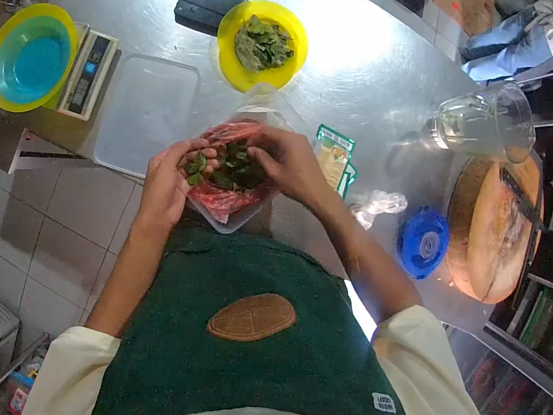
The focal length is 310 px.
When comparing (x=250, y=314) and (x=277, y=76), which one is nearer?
(x=250, y=314)

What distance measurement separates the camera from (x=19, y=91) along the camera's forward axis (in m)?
0.385

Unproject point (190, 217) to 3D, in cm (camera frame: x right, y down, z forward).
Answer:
(-16.7, 2.0, 59.1)

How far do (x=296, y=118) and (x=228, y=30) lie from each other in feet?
0.711

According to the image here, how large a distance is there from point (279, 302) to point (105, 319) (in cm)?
26.2

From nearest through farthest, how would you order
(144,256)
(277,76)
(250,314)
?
(250,314) → (144,256) → (277,76)

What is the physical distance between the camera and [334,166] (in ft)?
1.993

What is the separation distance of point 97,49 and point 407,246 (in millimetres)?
755

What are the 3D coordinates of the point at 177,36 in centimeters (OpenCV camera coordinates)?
(-18.3, -34.5, 53.3)

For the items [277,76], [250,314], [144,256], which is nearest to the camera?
[250,314]

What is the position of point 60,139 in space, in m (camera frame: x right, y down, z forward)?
(-0.508, -0.162, 0.599)

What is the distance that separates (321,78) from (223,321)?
498 millimetres

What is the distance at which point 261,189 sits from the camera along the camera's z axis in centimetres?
56.0

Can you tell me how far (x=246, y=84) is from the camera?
1.832 ft

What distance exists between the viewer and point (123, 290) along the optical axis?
38.4 cm

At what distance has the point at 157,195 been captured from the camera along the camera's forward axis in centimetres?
40.0

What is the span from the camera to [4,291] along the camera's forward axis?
1273 mm

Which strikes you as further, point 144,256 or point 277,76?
point 277,76

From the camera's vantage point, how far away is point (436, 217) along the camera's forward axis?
67.5 cm

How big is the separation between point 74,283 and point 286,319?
5.105 feet

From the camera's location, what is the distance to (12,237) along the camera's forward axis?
1262 millimetres

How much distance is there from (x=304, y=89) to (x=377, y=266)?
358 mm
